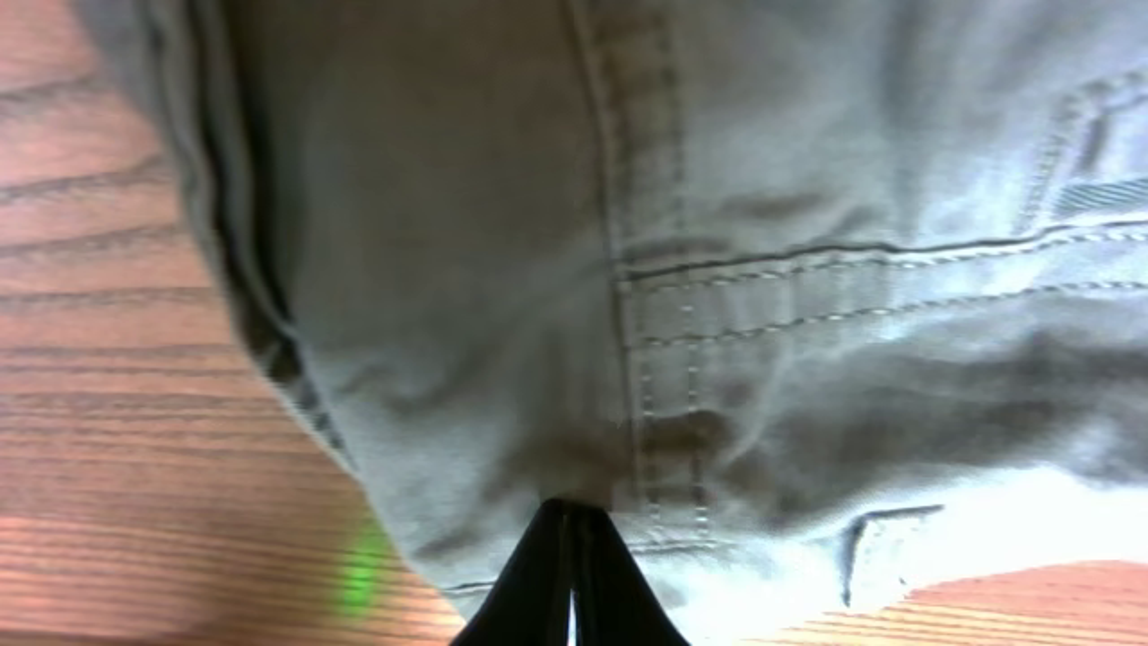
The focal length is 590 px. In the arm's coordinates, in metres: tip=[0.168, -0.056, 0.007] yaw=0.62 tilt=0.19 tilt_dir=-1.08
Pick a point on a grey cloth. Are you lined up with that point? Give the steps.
Grey cloth: at (684, 262)
Where the gripper would land: (574, 447)
Error right in the image ≈ 0.016 m
Error up in the image ≈ 0.038 m
Image right, in the arm's axes = (cos(yaw), sin(yaw)) = (cos(0.62), sin(0.62)) = (0.814, 0.581)
Image up, in the arm's axes = (-sin(yaw), cos(yaw)) = (-0.581, 0.814)
Move = error right · image right + error up · image up = 0.016 · (0.814, 0.581) + 0.038 · (-0.581, 0.814) = (-0.009, 0.040) m
Goal = tip + move = (0.168, -0.056) + (-0.009, 0.040) = (0.159, -0.016) m
Length of the move = √((-0.009)² + 0.040²) = 0.041 m
Lined up (within 0.02 m)? 0.041 ≥ 0.02, so no
